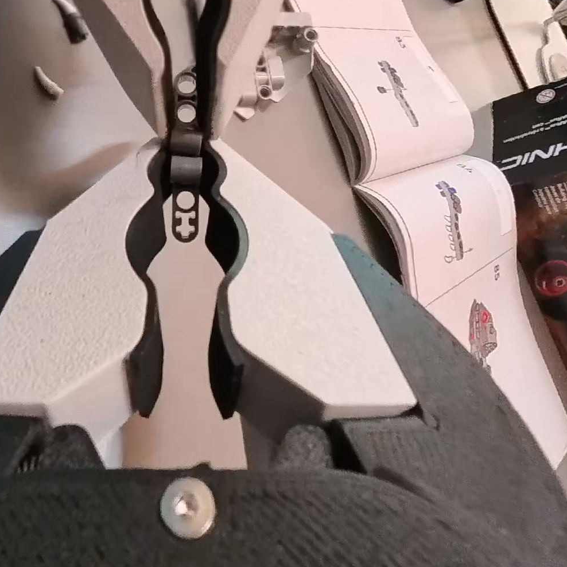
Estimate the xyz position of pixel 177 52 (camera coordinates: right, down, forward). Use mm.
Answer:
(-46, -100, 180)

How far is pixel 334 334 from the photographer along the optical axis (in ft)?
0.26

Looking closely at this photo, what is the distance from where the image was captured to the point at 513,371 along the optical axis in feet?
1.08

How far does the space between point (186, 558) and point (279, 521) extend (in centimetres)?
1.0

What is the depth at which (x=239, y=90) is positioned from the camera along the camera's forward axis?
11.0cm

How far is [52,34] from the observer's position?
0.14m

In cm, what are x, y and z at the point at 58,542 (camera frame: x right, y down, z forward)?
(-2.4, 2.6, 5.0)

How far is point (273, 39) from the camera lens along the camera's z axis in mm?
206

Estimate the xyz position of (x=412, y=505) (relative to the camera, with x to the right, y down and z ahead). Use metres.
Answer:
(0.012, 0.023, 0.060)

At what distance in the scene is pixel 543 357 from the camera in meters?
0.36

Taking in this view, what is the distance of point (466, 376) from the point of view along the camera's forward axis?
0.260 ft

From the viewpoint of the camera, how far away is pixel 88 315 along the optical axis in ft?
0.24

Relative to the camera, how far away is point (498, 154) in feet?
1.20
